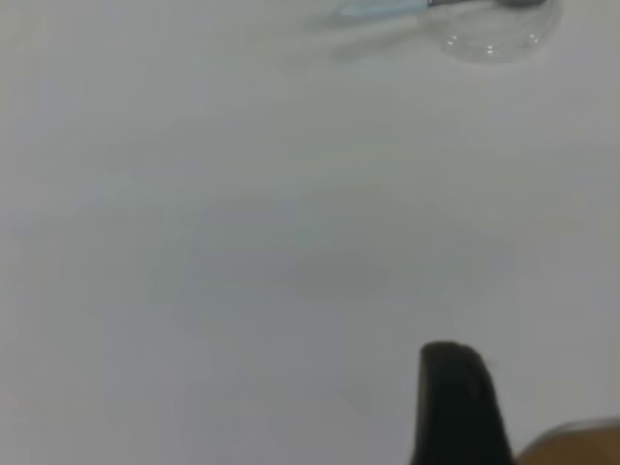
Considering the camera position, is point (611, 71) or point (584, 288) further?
point (611, 71)

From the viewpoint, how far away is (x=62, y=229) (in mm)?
537

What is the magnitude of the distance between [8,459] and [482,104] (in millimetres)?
332

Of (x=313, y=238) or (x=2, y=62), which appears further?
(x=2, y=62)

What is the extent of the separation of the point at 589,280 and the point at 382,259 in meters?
0.112

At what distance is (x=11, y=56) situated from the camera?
591 millimetres

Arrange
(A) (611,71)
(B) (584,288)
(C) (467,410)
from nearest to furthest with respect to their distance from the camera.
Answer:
(C) (467,410)
(B) (584,288)
(A) (611,71)

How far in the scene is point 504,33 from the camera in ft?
1.887

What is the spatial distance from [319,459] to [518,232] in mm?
167

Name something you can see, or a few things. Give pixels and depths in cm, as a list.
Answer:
- spoon (437, 3): 58.5 cm

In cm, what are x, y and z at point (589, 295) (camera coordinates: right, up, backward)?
(15.1, -3.4, -50.2)

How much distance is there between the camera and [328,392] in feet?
1.602

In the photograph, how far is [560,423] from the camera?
47.6 centimetres

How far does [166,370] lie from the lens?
499mm

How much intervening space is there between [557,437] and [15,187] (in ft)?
1.104

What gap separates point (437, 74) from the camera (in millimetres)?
567

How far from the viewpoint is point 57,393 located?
1.630 feet

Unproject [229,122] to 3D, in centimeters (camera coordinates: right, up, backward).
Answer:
(-4.9, 6.7, -56.1)
